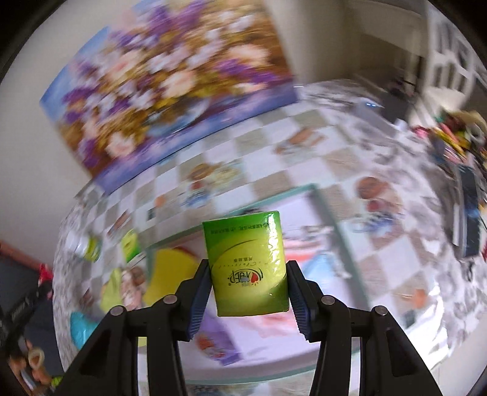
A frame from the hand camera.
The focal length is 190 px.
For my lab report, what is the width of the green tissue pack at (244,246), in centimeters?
4.3 centimeters

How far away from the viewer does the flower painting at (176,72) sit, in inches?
11.2 inches

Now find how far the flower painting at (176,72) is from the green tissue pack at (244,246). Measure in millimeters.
390 millimeters

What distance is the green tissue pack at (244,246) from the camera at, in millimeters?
104 millimeters

